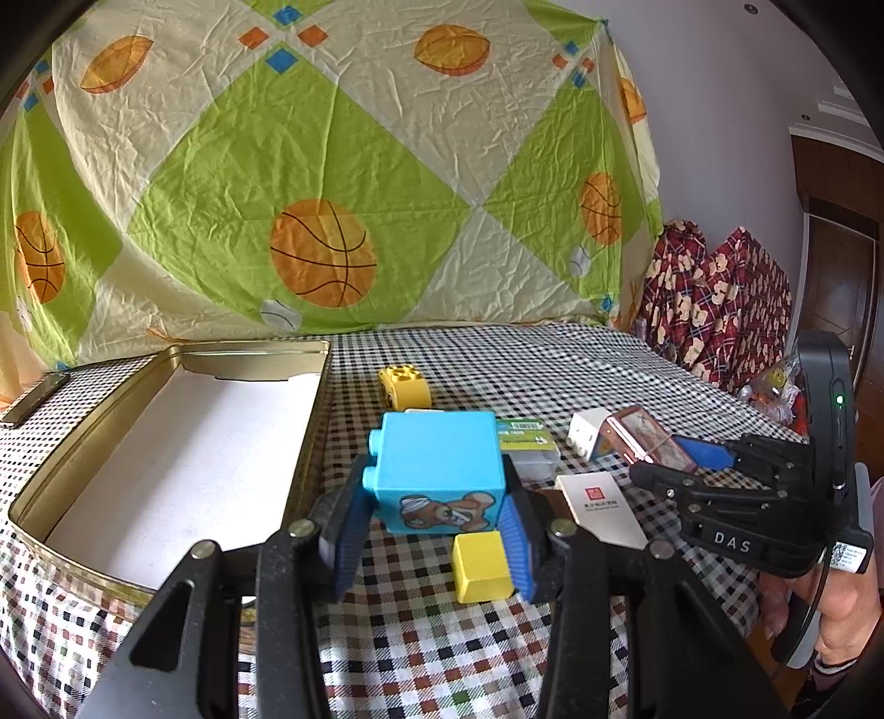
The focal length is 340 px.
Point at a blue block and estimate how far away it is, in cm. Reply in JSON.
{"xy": [440, 470], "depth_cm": 9.5}
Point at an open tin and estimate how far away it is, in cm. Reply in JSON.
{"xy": [310, 443], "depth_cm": 18.7}
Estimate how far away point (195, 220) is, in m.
0.34
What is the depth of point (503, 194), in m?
0.50
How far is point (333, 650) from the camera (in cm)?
10.7
